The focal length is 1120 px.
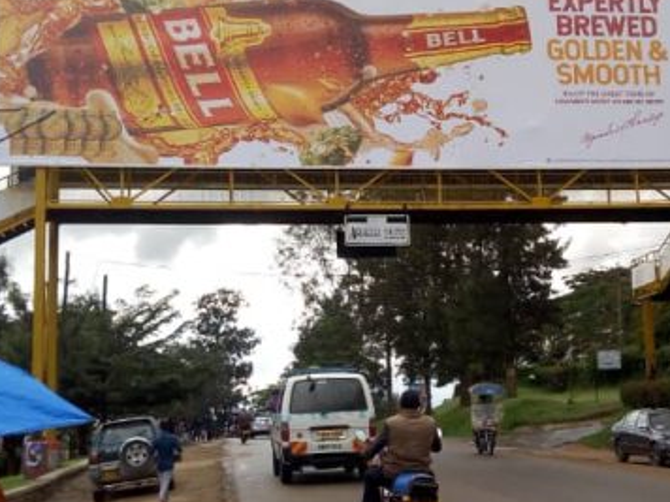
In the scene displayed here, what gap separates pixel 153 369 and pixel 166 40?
15825mm

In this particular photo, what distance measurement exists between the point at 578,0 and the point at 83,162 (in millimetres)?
14124

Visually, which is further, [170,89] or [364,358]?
[364,358]

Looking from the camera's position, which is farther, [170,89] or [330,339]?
[330,339]

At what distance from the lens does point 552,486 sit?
19183 mm

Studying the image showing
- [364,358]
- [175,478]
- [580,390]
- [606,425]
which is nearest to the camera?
[175,478]

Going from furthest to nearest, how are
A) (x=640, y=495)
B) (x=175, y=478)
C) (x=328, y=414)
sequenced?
(x=175, y=478), (x=328, y=414), (x=640, y=495)

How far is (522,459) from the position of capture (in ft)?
91.1

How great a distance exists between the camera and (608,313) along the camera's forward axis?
225 ft

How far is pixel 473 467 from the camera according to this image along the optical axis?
81.9 feet

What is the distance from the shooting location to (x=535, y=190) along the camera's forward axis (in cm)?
3043

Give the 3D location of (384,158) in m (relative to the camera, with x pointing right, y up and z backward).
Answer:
(1.34, 2.44, -29.64)

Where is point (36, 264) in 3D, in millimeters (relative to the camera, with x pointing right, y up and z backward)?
(-7540, -340, -28998)

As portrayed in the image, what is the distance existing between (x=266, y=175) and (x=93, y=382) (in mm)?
13898

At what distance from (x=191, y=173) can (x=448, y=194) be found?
696 cm

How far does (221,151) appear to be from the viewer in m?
29.4

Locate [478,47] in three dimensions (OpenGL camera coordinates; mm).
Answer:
(3934, 5537, -30371)

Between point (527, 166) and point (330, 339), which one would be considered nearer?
point (527, 166)

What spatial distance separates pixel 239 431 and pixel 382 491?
54.9 m

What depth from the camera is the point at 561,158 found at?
2977cm

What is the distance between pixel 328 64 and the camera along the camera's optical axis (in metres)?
30.1

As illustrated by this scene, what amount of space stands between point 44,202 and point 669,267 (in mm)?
19422

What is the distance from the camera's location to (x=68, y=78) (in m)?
29.5
